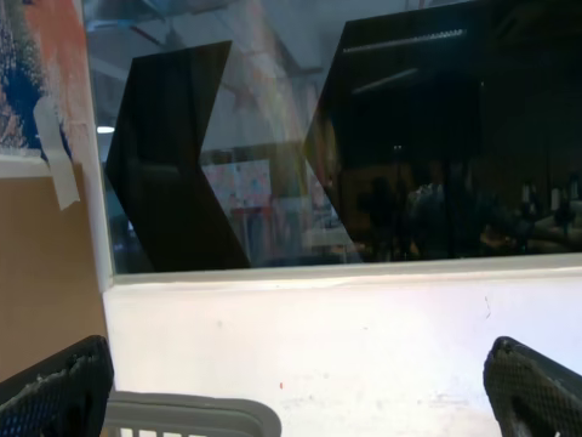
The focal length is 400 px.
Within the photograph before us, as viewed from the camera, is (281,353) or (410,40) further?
(281,353)

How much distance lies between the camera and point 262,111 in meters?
0.708

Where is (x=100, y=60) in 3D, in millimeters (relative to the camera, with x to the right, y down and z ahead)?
(-371, -307, 763)

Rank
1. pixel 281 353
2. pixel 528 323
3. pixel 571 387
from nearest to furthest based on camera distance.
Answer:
pixel 571 387 → pixel 528 323 → pixel 281 353

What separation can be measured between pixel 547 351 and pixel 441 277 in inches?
7.74

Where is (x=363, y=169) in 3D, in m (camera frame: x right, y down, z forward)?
(0.125, -0.085, 0.683)

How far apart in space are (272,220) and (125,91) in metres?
0.379

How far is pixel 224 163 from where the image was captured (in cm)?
73.4

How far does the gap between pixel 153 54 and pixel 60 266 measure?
418 millimetres

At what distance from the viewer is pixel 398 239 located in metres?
0.683

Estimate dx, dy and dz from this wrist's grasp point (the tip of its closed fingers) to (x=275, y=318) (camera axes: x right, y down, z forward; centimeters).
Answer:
(-2.7, 14.3, 60.2)

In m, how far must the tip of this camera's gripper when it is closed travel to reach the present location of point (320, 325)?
0.608

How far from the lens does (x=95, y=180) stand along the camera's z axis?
764 millimetres

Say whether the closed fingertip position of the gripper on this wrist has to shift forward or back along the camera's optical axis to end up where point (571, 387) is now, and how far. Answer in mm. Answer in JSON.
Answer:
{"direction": "back", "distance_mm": 27}

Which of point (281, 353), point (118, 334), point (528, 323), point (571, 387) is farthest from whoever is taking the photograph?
point (118, 334)

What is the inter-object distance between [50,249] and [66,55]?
355mm

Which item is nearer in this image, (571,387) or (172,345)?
(571,387)

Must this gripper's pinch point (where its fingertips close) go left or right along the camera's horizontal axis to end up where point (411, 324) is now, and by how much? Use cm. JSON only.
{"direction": "right", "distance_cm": 20.0}

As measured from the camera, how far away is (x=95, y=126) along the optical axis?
776 millimetres

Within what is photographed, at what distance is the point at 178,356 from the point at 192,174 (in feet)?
1.131

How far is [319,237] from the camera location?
0.711 metres

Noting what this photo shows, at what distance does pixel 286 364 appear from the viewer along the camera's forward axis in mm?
700

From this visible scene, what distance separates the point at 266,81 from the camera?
0.701 m

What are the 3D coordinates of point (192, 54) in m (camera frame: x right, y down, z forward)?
(-0.182, -0.302, 0.724)

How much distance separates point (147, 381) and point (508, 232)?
2.340 feet

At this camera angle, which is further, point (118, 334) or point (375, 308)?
point (118, 334)

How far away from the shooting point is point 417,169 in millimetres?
664
